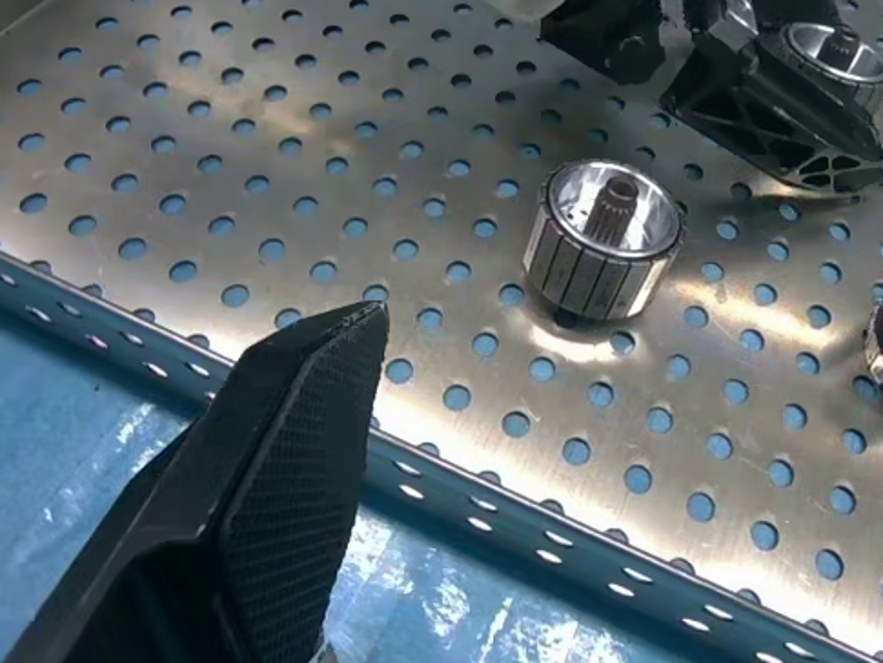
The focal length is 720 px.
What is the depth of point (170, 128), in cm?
20.1
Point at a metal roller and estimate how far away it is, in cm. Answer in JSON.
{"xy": [608, 228], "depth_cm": 16.5}
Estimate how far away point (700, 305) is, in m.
0.190
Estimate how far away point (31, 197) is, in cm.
18.4
